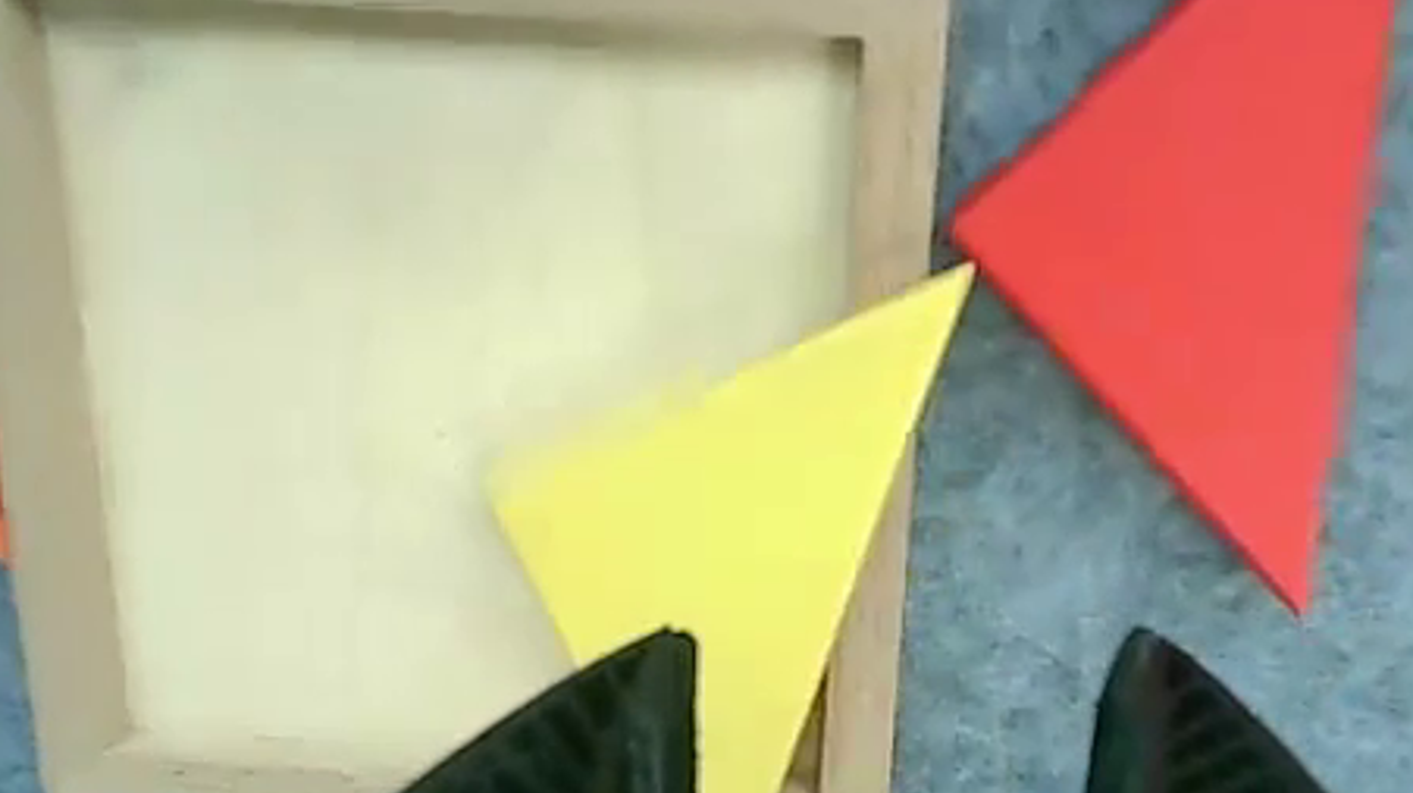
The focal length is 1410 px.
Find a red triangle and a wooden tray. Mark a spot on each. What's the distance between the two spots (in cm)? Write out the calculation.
Red triangle: at (1176, 227), depth: about 16.9 cm
Wooden tray: at (339, 205), depth: about 18.1 cm
Difference across the image: about 10.4 cm
Depth difference = 18.1 - 16.9 = 1.2 cm
Straight-line distance = sqrt(difference across the image^2 + depth difference^2) = sqrt(10.4^2 + 1.2^2) = 10.5 cm
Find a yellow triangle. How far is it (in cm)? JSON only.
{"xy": [715, 518], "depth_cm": 17.7}
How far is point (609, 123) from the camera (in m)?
0.174
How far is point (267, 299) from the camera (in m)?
0.186
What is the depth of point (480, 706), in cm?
20.1
